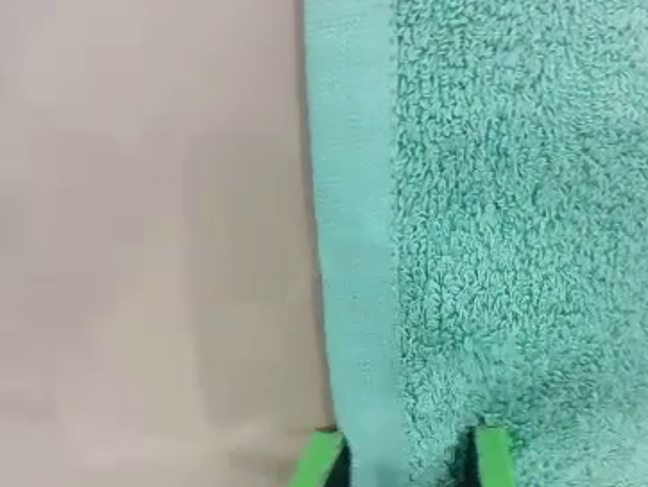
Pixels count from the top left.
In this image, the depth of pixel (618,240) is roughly 13.3 cm.
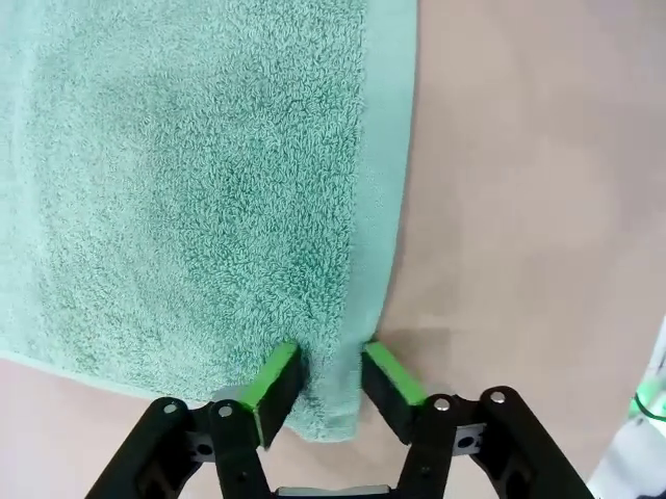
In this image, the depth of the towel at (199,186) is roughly 13.3 cm.
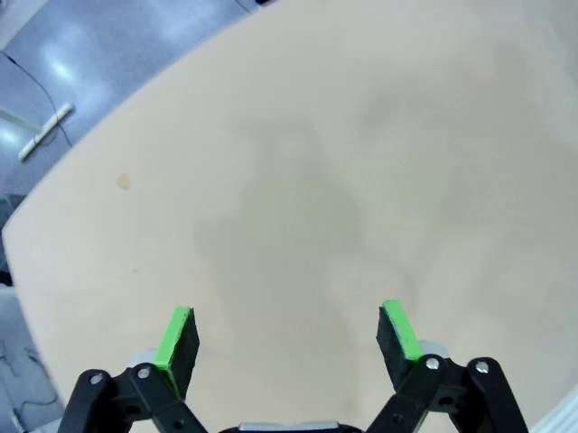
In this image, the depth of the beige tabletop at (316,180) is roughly 31.2 cm.
